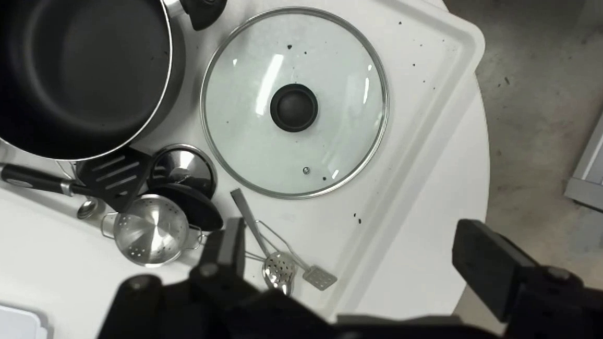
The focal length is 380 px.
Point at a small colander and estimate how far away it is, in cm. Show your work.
Pixel: (151, 230)
Edges: (119, 249), (184, 213)
Apparent size = sqrt((184 - 119)^2 + (249 - 213)^2) = 74 px
Physical size: about 10.1 cm
Depth = focal length * physical size / apparent size = 380 * 10.1 / 74 = 51.9 cm
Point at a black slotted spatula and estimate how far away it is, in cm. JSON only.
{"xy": [116, 174], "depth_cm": 50.4}
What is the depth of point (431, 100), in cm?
49.7
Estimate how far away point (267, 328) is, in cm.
8.6
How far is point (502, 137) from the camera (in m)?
1.240
